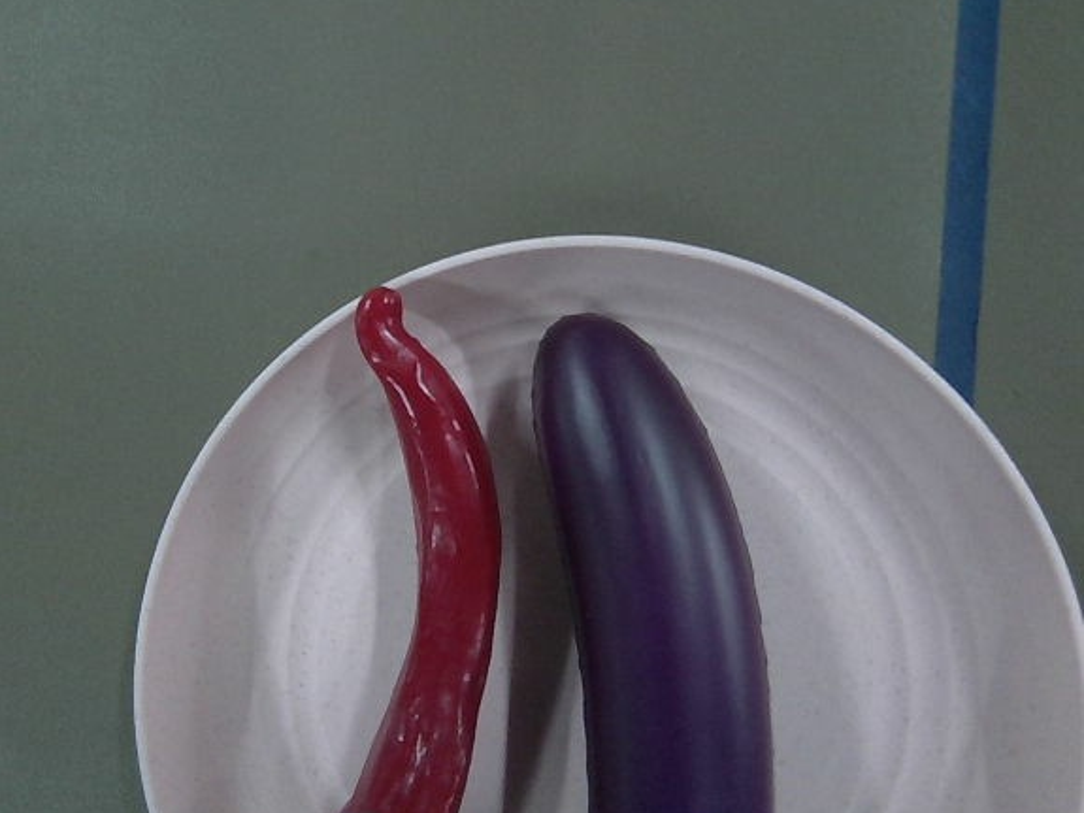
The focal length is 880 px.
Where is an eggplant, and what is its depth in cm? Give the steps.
Pixel: (666, 617)
Opposite edges: (570, 589), (750, 564)
Size in the image = sqrt((750 - 570)^2 + (589 - 564)^2) = 182 px
True size: about 3.9 cm
Depth = focal length * true size / size in the image = 880 * 3.9 / 182 = 18.9 cm
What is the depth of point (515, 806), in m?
0.23
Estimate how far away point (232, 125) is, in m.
0.25
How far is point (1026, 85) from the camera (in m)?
0.22
